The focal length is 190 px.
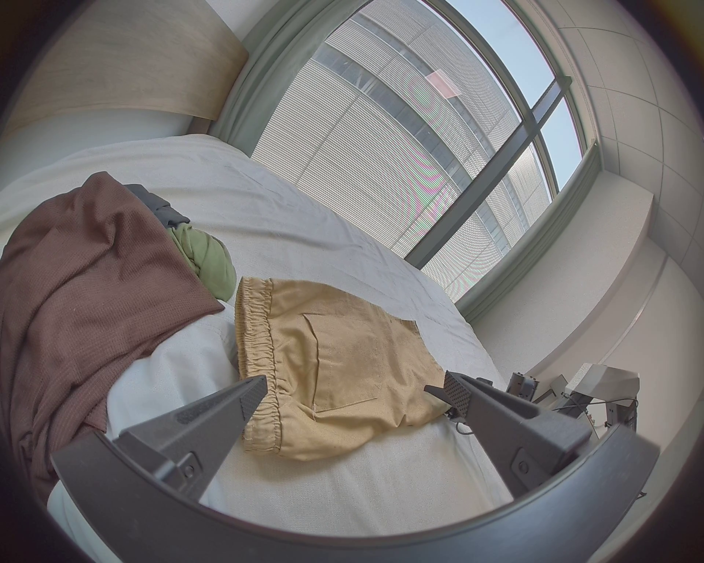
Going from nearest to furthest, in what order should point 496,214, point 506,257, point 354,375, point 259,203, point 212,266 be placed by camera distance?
point 212,266 < point 354,375 < point 259,203 < point 496,214 < point 506,257

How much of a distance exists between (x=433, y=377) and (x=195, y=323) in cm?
42.8

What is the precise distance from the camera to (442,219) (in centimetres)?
134.3

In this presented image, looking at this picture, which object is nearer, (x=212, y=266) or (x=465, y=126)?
(x=212, y=266)

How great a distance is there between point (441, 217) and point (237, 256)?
145.4cm

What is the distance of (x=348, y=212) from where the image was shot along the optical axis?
119.6cm

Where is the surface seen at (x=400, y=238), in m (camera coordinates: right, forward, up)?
(0.368, 1.382, 0.326)

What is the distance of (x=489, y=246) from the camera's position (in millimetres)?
1474

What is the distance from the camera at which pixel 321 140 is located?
0.915 meters

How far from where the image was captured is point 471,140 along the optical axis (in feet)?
3.366

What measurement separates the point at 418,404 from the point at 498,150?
1801mm

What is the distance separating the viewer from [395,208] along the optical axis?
1241 millimetres

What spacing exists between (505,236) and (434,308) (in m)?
1.292

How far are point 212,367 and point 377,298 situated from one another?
0.440 m

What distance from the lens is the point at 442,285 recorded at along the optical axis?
1645 mm

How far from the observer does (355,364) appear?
241 millimetres

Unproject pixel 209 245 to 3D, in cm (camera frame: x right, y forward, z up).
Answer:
(-18.2, 20.6, 4.7)

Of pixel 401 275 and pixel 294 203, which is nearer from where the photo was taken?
pixel 294 203

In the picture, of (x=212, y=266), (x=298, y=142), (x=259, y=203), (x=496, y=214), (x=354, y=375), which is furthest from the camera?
(x=496, y=214)

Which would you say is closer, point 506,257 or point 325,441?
point 325,441

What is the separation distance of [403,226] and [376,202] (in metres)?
0.276

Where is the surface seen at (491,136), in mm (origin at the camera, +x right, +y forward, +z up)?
(1055, 1009, 1106)

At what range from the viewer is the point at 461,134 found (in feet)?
3.261
